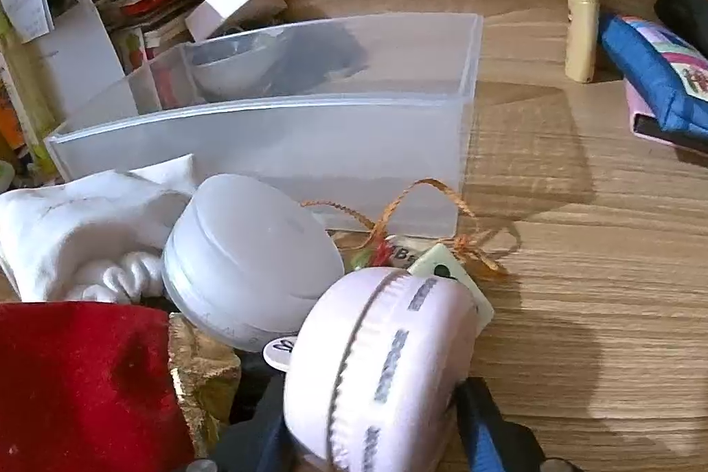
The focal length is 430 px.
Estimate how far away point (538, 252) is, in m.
0.183
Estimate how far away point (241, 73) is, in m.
0.313
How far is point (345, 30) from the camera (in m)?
0.265
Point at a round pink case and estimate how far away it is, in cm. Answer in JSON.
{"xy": [381, 377], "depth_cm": 9.2}
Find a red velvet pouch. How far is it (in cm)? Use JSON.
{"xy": [73, 405], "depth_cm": 9.7}
